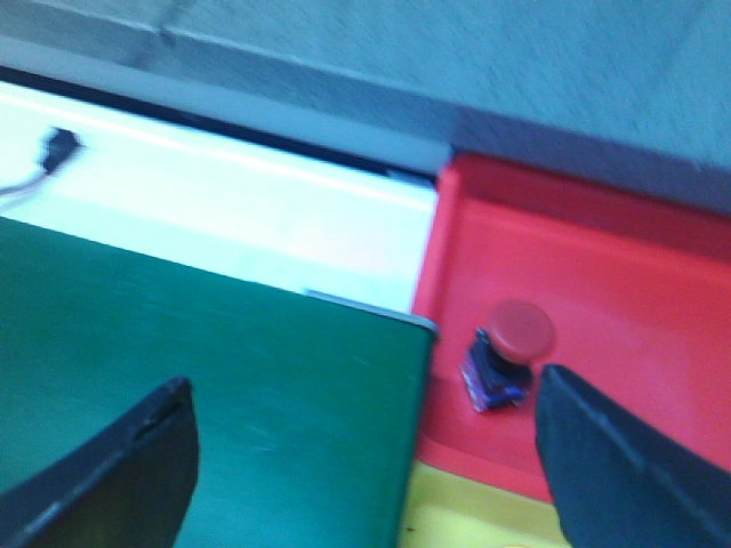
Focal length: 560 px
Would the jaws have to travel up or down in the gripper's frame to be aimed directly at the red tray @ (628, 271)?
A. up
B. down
B. down
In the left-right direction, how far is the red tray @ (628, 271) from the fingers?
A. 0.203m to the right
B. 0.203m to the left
A. 0.203m to the right
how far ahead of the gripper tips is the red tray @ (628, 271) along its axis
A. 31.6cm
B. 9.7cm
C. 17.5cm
A. 31.6cm
